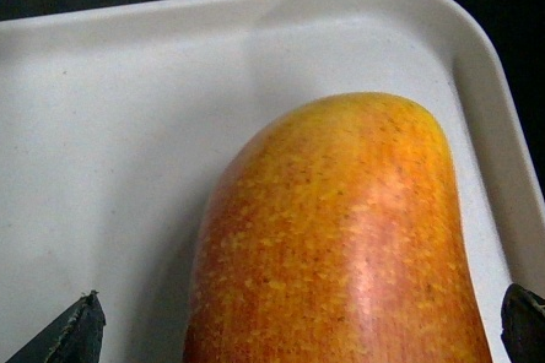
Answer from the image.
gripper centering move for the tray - 6.7 cm left / 1.1 cm up
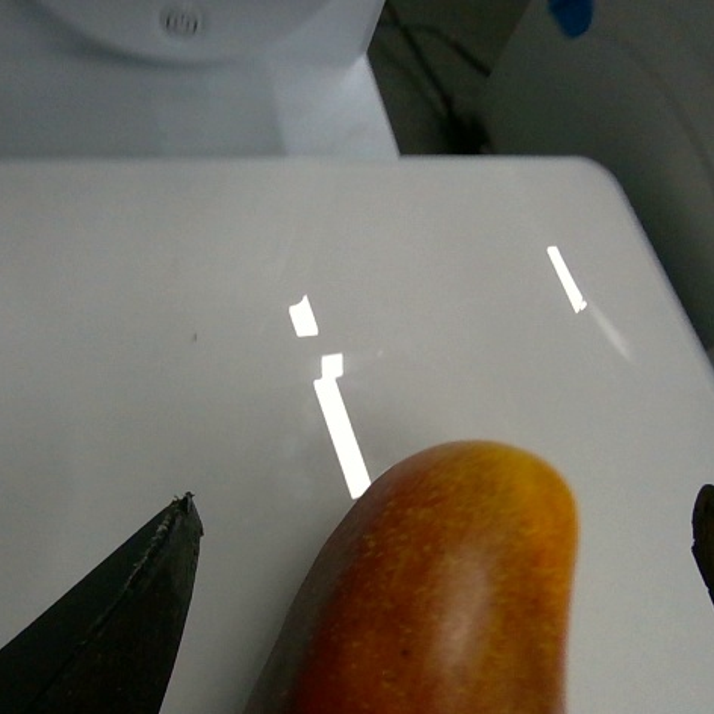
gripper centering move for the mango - 0.2 cm left / 2.9 cm down
